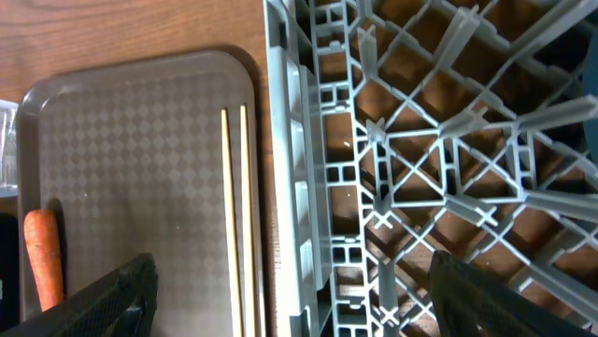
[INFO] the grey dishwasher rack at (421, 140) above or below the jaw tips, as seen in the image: above
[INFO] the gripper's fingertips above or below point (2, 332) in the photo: above
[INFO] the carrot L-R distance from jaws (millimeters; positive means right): -279
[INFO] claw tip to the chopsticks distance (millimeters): 193
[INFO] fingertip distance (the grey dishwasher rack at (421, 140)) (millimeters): 185
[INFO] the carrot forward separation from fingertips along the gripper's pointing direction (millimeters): 184
